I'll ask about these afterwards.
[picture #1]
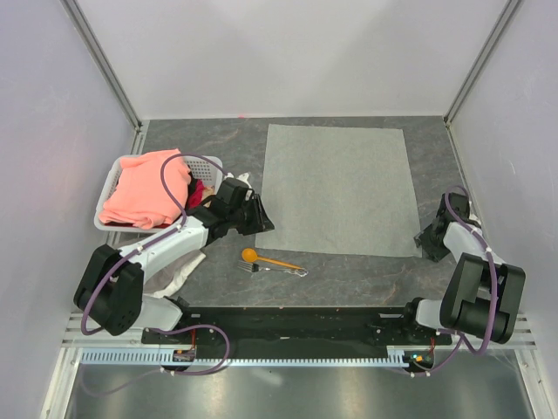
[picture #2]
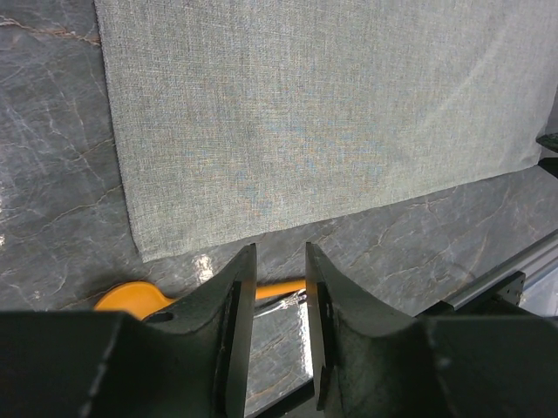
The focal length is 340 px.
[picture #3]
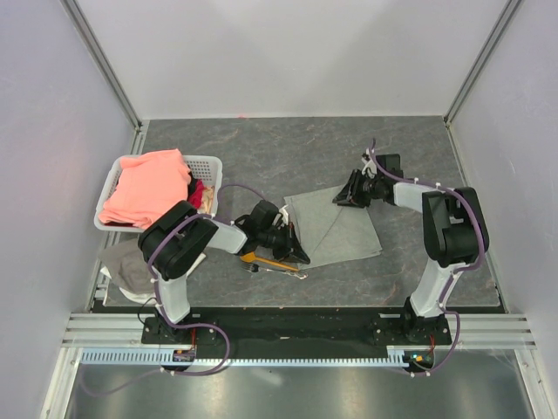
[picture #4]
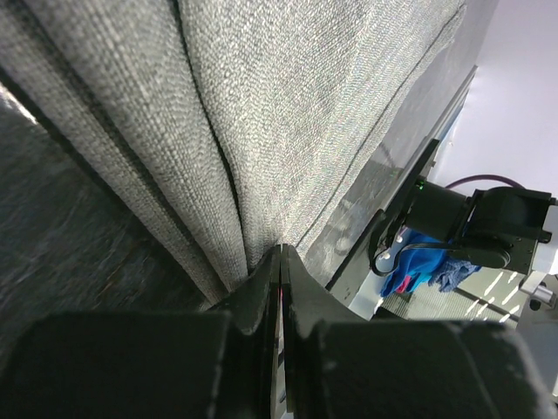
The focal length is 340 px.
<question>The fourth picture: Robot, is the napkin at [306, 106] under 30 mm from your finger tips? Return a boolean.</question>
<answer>false</answer>
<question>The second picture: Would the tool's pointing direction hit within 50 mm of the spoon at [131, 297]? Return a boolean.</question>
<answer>false</answer>
